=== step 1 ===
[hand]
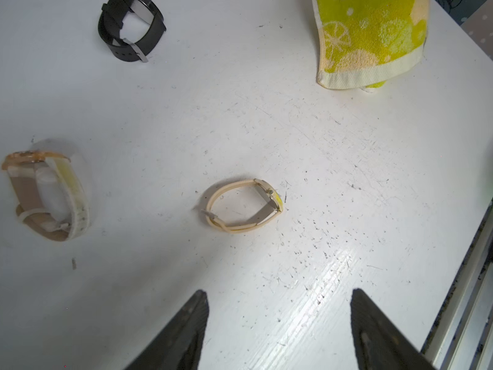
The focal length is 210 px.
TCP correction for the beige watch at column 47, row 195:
left: 18.9 centimeters, then up: 0.1 centimeters
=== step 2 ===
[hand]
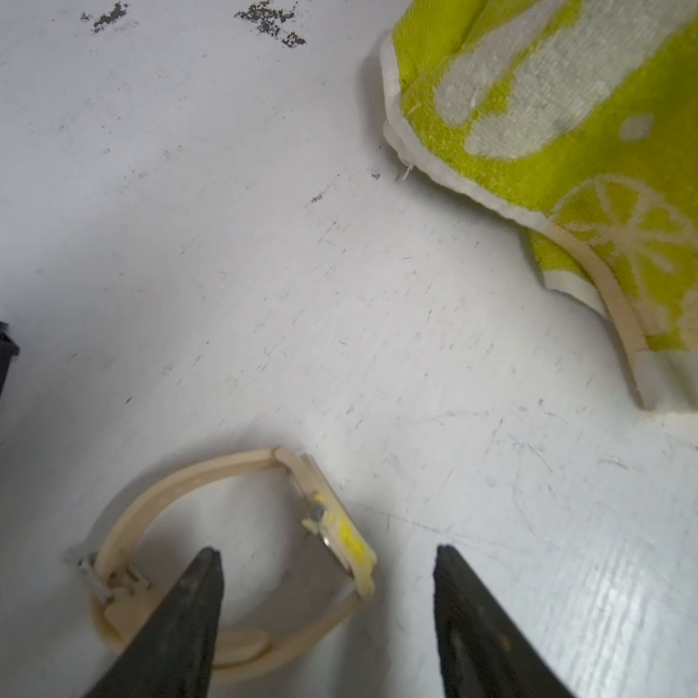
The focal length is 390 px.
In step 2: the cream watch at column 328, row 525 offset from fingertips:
right: 0.1 centimeters, then up: 1.4 centimeters, then back: 0.1 centimeters
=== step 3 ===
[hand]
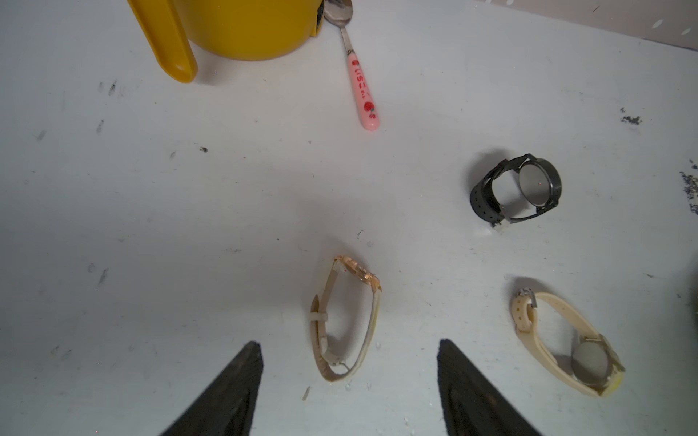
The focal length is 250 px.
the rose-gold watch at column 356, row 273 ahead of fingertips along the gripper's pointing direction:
6.7 centimeters
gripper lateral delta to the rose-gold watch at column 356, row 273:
right: 0.7 centimeters
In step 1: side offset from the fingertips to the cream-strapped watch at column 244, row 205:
left: 3.5 centimeters
